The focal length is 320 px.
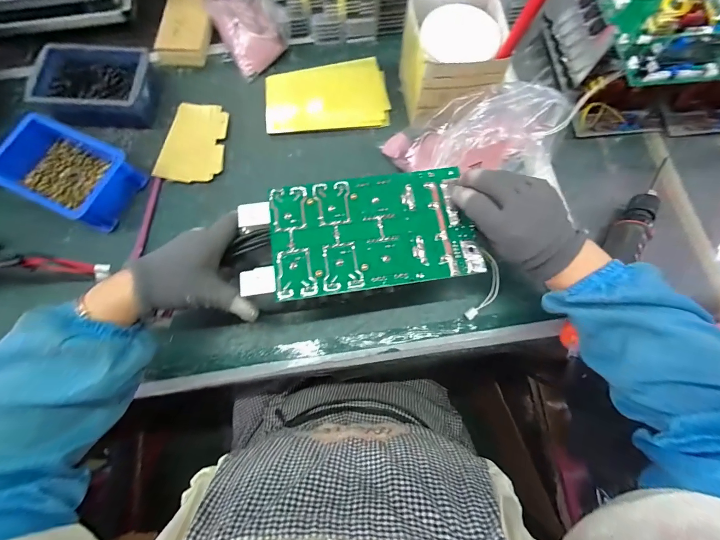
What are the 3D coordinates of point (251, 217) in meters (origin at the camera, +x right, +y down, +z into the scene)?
(-0.120, -0.058, 0.355)

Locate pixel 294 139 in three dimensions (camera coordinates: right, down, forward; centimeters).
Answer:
(-9.4, -18.9, 46.5)

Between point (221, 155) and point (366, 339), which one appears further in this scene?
point (221, 155)

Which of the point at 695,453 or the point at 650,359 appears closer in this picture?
the point at 695,453

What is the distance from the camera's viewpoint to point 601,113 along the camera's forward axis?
1.514 feet

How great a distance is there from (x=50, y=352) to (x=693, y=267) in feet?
2.294

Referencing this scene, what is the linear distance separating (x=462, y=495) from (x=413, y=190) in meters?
0.277

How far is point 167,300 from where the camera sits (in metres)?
0.304

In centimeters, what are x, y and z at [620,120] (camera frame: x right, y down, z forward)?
(37.4, -21.5, 46.2)

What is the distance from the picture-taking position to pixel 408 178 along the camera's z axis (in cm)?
35.1

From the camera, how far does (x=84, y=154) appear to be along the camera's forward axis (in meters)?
0.441

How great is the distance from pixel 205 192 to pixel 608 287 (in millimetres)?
479

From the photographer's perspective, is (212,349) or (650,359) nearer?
(650,359)

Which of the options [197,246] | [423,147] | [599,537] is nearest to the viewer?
[599,537]

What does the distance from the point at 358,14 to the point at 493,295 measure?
45.0 cm

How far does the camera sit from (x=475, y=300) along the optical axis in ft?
1.315

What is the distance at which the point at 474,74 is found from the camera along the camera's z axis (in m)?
0.381

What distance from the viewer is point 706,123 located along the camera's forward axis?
1.513 ft

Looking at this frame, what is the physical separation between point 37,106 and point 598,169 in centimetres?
78.3

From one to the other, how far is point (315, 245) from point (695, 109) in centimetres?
60.1

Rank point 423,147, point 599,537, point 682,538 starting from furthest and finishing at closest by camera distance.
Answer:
point 423,147
point 599,537
point 682,538

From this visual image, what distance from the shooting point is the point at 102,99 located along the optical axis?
0.442 m

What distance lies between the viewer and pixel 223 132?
462 mm
